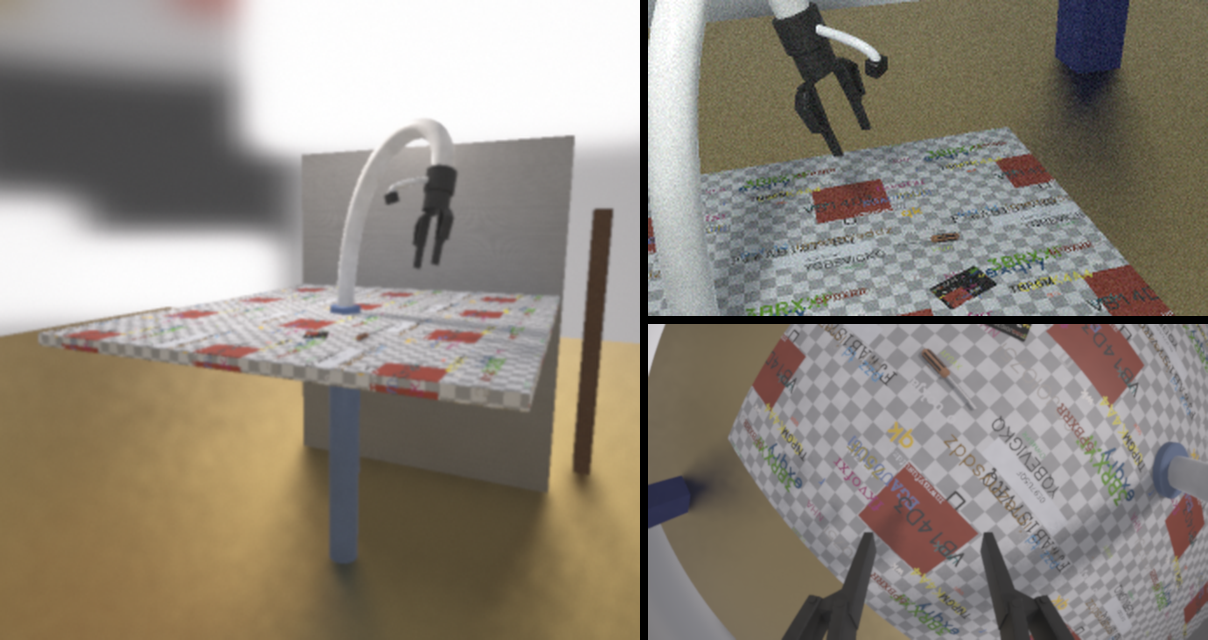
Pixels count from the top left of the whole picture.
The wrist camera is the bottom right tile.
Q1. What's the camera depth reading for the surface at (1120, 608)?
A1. 29.1 cm

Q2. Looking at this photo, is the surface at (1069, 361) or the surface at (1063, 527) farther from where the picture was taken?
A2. The surface at (1063, 527)

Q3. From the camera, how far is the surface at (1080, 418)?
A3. 24.7 cm

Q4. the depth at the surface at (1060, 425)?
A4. 25.4 cm

